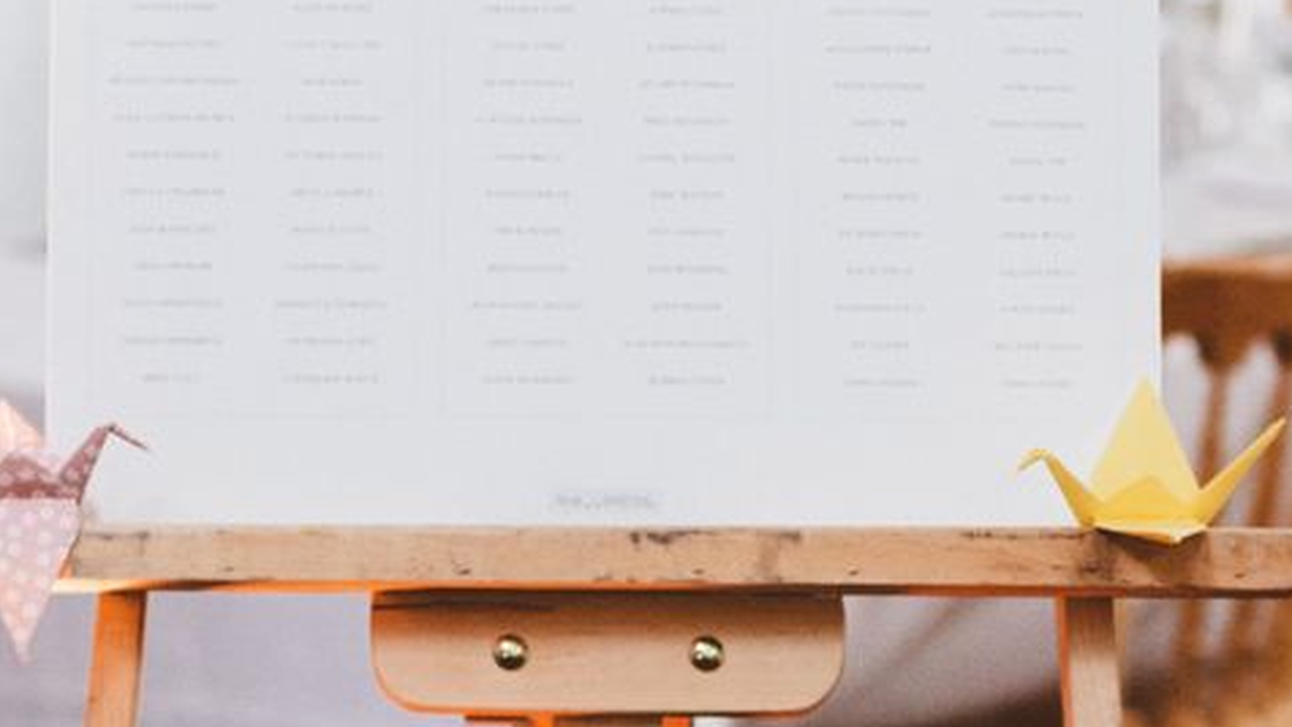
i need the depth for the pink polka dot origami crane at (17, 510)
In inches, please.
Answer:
Roughly 77.2 inches from the viewpoint.
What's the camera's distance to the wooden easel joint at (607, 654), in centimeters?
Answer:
Roughly 203.8 centimeters.
